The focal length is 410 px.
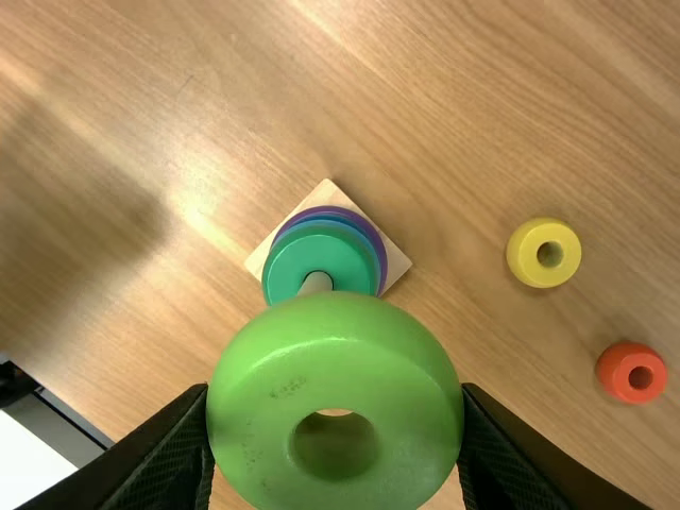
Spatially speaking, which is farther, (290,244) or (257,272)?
(257,272)

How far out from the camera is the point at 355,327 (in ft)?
0.246

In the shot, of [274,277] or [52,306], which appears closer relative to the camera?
[274,277]

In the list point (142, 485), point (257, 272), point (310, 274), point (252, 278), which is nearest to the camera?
point (142, 485)

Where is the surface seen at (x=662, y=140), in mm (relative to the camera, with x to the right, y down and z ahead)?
(231, -82, 286)

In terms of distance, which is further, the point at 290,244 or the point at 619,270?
the point at 619,270

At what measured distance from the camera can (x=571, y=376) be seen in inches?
12.14

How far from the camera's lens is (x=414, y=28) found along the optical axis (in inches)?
11.09

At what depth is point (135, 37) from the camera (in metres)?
0.287

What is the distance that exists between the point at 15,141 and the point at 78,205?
64mm

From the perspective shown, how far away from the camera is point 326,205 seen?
269mm

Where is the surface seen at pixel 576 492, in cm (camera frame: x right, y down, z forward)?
(3.1, 3.0, 5.2)

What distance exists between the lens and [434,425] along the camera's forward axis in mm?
77

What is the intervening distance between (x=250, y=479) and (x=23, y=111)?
332mm

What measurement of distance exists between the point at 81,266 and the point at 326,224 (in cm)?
20.6

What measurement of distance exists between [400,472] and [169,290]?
264 mm

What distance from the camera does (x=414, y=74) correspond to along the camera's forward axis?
28.5cm

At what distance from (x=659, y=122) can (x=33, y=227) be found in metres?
0.457

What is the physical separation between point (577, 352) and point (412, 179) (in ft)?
0.589

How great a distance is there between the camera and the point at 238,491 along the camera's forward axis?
8.4 centimetres

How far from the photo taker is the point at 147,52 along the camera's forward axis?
0.288 m

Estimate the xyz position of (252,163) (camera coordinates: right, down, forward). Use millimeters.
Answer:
(-58, -67, 295)

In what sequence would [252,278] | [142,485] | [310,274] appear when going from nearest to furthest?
[142,485] → [310,274] → [252,278]
